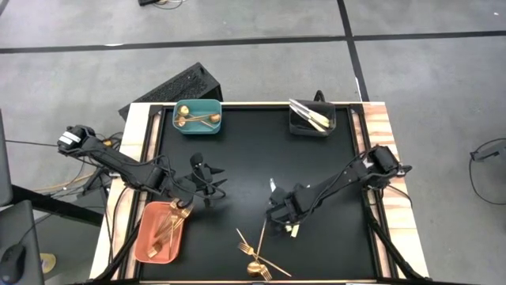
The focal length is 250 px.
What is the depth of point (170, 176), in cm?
73.6
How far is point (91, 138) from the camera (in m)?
0.684
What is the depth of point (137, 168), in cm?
72.1
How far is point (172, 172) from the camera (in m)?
0.741
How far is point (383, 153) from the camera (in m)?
0.673
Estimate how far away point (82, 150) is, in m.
0.671
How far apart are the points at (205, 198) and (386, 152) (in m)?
0.544
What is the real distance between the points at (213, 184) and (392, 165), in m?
0.522
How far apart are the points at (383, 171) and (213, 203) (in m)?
0.498
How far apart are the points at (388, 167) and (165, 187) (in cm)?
61.3
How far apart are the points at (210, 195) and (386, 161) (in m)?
0.515
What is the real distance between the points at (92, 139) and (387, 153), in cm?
79.9
